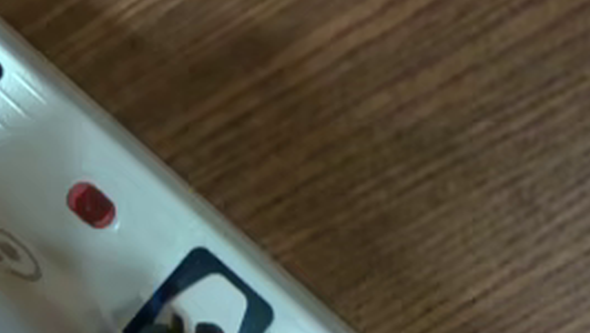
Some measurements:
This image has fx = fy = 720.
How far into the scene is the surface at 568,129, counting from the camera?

Close to 127 millimetres.

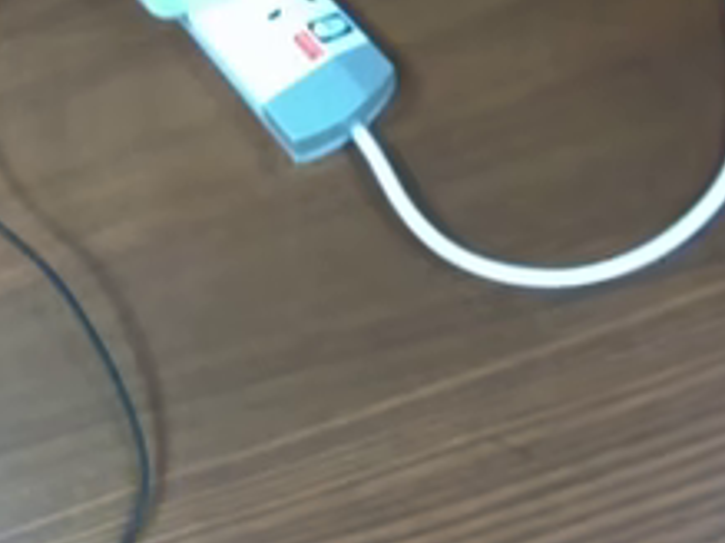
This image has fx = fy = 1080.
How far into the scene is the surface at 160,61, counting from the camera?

Close to 571 millimetres.

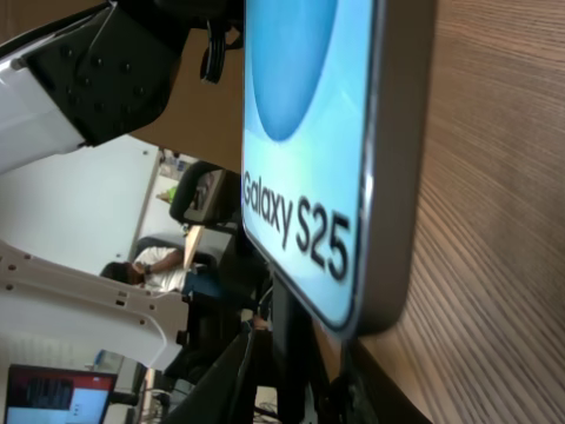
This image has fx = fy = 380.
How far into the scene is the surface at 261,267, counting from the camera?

Close to 2404 millimetres.

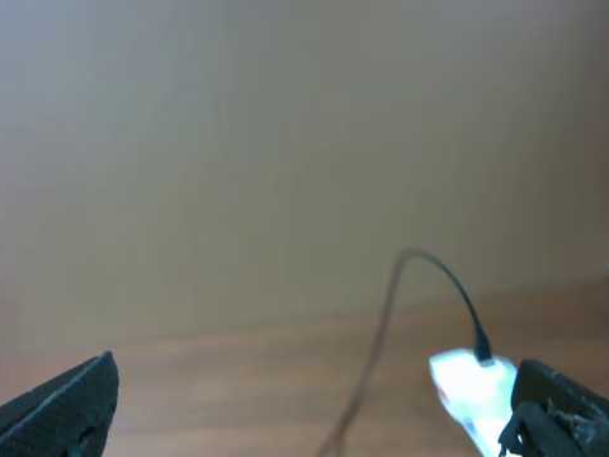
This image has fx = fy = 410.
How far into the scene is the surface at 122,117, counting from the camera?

Close to 628 millimetres.

